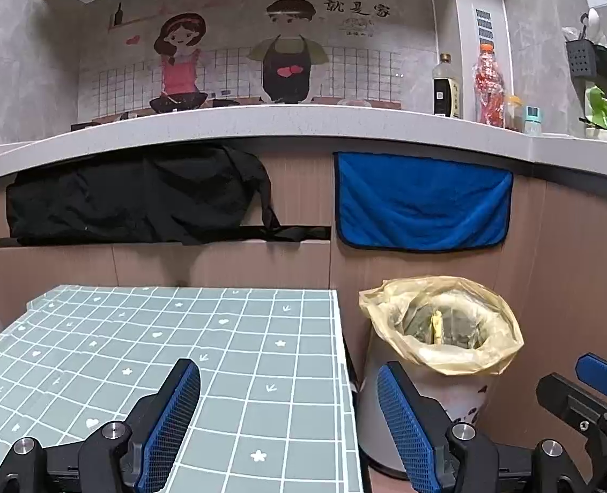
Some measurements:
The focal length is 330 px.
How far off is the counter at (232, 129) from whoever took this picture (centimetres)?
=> 51.7 cm
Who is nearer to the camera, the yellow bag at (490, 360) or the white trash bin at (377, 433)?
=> The yellow bag
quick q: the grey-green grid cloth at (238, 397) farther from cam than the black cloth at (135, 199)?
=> No
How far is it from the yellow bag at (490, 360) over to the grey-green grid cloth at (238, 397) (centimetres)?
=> 33.7 cm
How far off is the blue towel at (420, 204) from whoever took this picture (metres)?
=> 0.565 m
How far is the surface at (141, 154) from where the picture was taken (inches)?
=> 21.3 in
